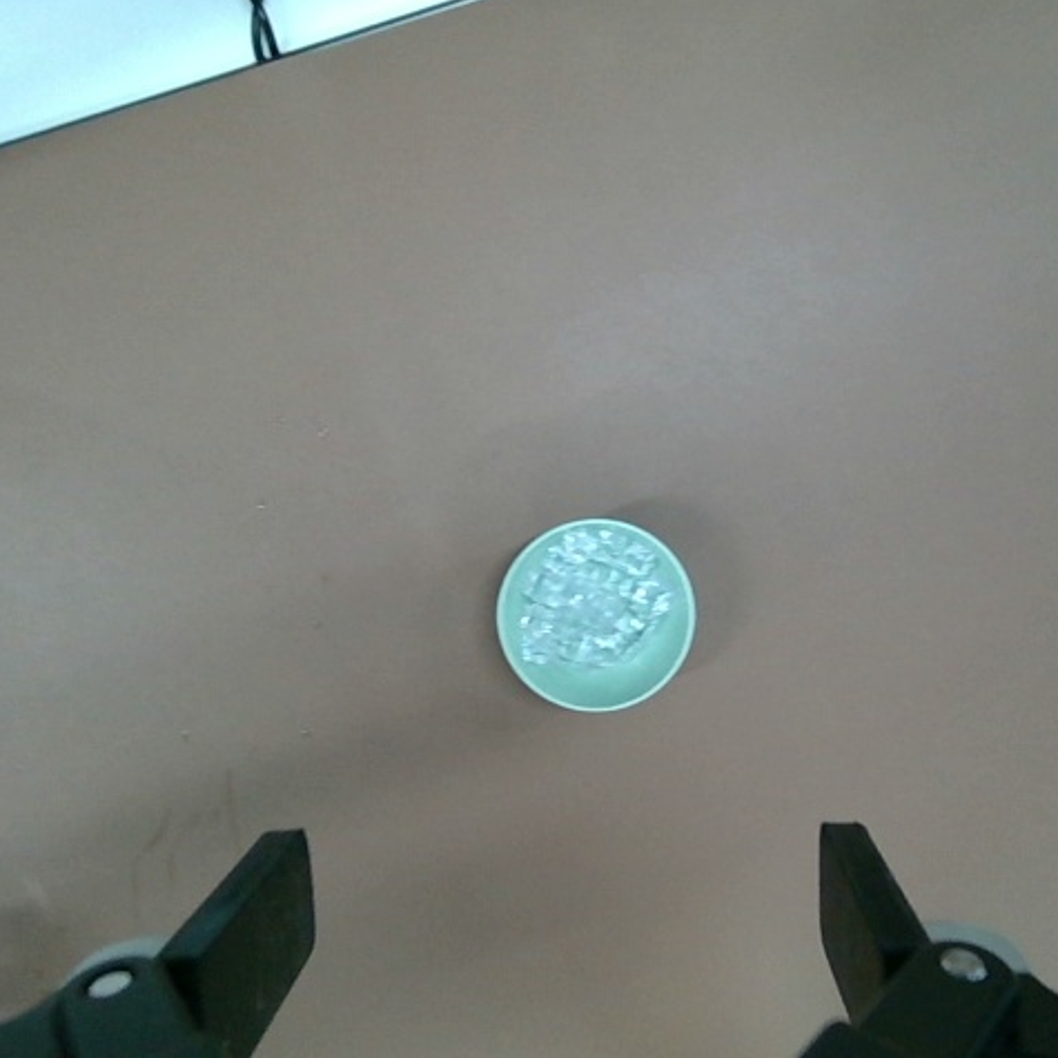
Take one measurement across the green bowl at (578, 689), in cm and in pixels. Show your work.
Actual size ≈ 13.7 cm
Edge pixels: (497, 615), (696, 615)
Size in the image = 696 - 497 = 199 px
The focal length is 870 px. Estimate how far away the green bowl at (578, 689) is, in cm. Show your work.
Distance = focal length * actual size / size in the image = 870 * 13.7 / 199 = 59.9 cm
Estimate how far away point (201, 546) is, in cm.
62.9
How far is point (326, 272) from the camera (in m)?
0.612
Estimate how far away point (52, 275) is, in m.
0.605
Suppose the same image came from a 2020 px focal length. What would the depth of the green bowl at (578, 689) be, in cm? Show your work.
Distance = focal length * actual size / size in the image = 2020 * 13.7 / 199 = 139.1 cm
